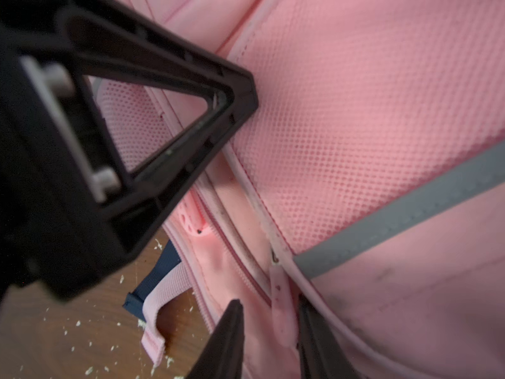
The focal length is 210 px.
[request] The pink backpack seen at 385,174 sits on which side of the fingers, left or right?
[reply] Right.
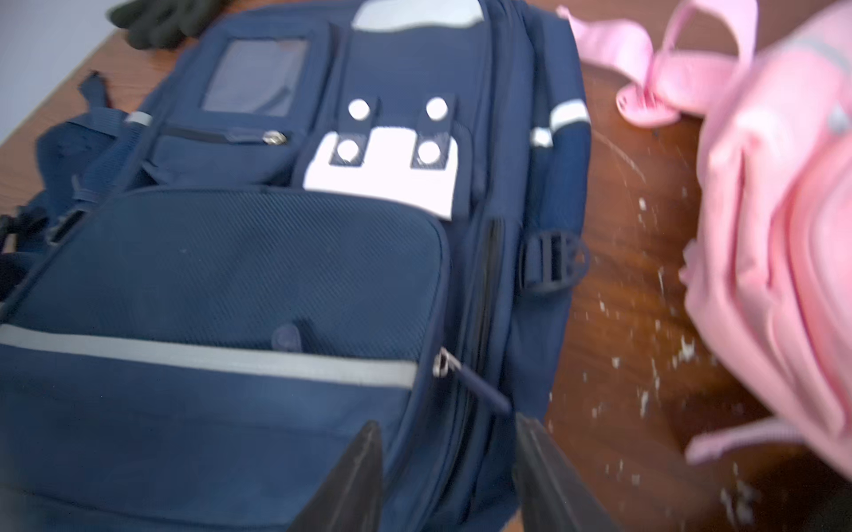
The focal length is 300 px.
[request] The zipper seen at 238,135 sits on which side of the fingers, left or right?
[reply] Left.
